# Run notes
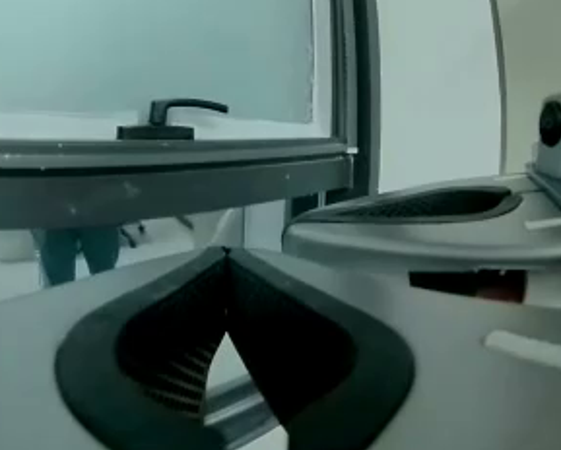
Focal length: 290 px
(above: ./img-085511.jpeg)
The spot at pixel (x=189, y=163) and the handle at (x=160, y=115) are 10.9 centimeters apart.
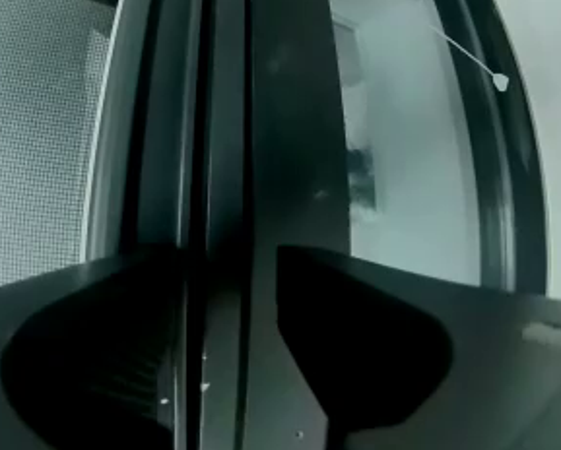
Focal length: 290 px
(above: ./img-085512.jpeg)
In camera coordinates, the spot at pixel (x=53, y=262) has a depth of 15.2 centimeters.
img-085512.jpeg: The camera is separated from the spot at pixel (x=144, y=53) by 8.9 centimeters.
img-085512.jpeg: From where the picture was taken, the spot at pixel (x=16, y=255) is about 13.8 centimeters away.
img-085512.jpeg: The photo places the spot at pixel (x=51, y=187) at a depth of 14.2 centimeters.
